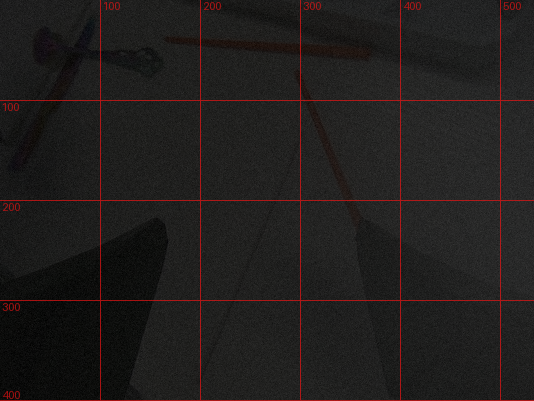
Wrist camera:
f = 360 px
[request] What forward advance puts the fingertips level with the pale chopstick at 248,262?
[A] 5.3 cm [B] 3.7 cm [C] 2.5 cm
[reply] [A]
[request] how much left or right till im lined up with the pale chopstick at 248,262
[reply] 1.7 cm left
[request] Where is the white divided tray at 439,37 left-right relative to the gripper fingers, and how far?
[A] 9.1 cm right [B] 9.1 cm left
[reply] [A]
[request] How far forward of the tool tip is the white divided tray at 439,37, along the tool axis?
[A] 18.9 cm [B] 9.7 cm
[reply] [B]
